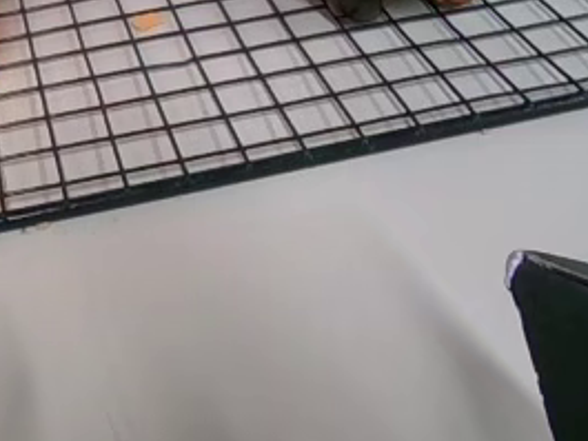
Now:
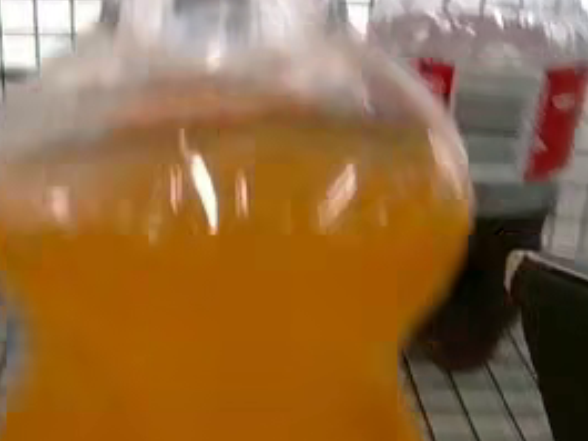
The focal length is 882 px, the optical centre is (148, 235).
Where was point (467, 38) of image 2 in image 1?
out of view
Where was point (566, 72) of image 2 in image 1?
out of view
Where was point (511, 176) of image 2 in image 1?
out of view
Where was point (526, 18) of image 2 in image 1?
out of view
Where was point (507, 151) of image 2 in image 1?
out of view
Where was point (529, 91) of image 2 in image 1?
out of view
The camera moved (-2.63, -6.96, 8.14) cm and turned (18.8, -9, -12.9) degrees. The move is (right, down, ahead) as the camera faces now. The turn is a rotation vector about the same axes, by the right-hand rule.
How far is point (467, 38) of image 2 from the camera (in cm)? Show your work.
Same point in image 1: out of view, so can't triangulate
Estimated depth: about 23.3 cm
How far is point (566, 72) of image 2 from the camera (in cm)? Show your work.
Same point in image 1: out of view, so can't triangulate
Estimated depth: about 23.0 cm
